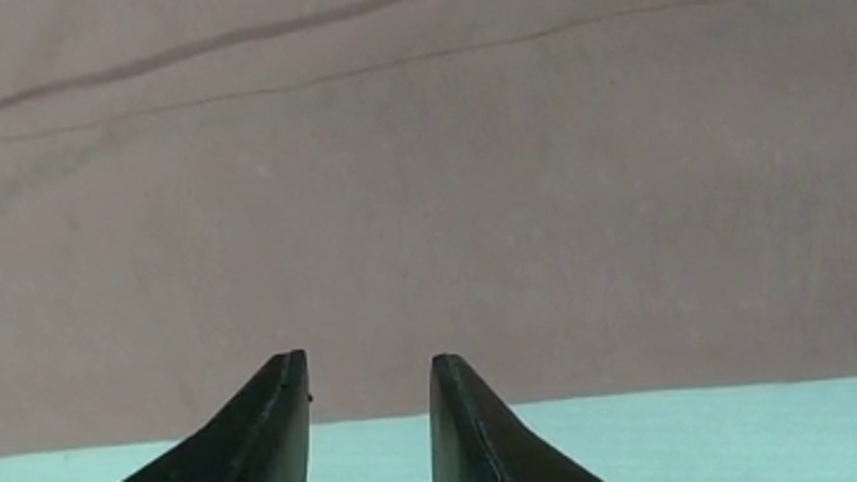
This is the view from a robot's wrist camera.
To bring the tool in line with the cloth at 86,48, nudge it left.
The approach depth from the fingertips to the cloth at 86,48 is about 0.115 m.
